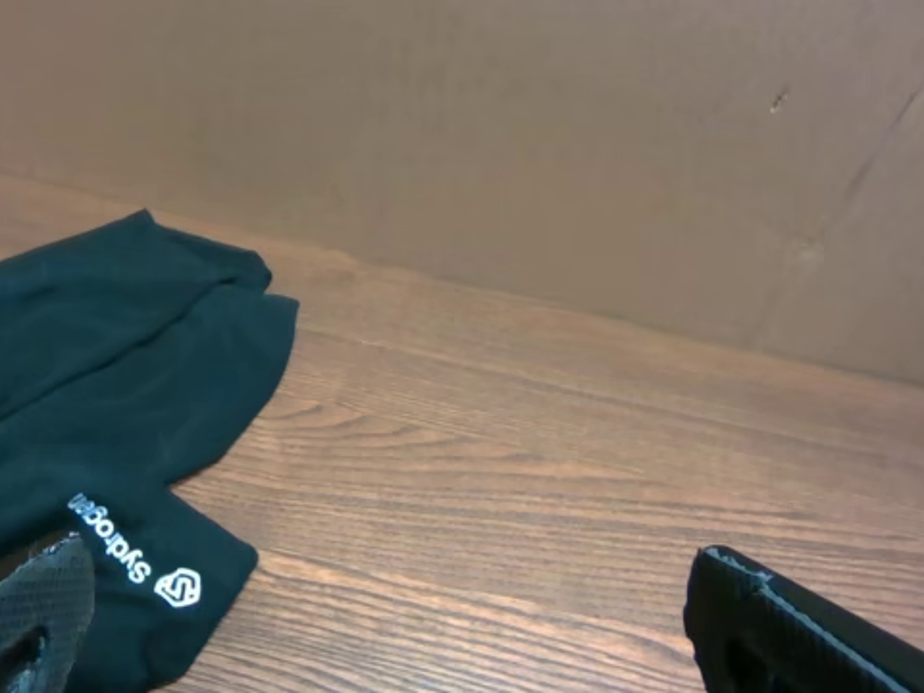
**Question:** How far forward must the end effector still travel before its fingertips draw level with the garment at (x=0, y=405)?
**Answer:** 20.0 cm in the pointing direction.

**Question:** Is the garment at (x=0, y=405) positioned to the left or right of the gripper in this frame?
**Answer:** For the garment at (x=0, y=405), it's left.

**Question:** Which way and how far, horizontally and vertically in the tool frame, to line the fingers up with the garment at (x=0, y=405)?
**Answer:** Shift 20.1 cm left and 9.3 cm down.

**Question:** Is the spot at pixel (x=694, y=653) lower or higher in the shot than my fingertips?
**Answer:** In the shot, the spot at pixel (x=694, y=653) appears lower than the fingertips.

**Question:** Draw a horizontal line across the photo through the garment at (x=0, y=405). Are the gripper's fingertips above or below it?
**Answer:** The gripper's fingertips appear below the garment at (x=0, y=405) in the photo.

